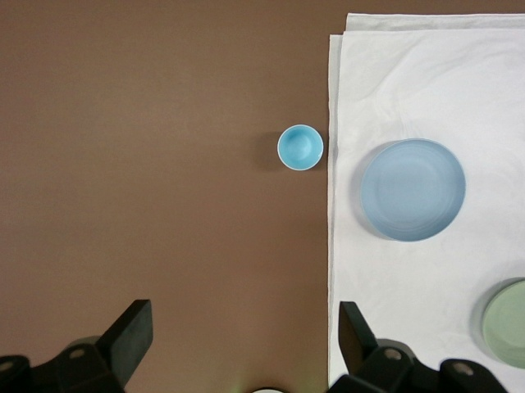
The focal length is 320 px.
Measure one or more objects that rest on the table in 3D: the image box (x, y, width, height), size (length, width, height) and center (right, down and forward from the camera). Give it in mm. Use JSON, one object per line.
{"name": "light blue cup", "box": [277, 124, 46, 46], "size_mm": [82, 80, 34], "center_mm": [70, -92, 598]}

